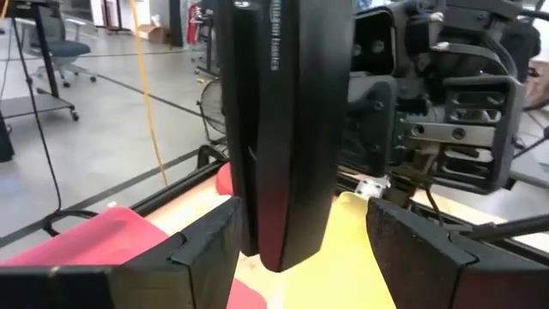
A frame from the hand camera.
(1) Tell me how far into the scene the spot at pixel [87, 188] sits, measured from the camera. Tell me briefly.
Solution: Approximately 182 cm.
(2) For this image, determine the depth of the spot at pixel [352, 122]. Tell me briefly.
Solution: It's about 16 cm away.
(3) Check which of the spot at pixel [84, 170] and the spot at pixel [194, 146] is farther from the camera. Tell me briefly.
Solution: Probably the spot at pixel [194, 146].
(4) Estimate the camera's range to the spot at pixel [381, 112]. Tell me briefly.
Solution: Around 15 cm.
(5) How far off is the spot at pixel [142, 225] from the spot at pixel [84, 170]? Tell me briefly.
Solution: My estimate is 201 cm.
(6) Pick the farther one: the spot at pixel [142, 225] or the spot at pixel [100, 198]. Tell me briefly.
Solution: The spot at pixel [100, 198] is farther.
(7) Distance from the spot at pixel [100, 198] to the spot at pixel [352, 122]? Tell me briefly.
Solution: Somewhere around 199 cm.
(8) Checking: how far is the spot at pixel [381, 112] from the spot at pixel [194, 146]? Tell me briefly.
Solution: 258 cm or so.
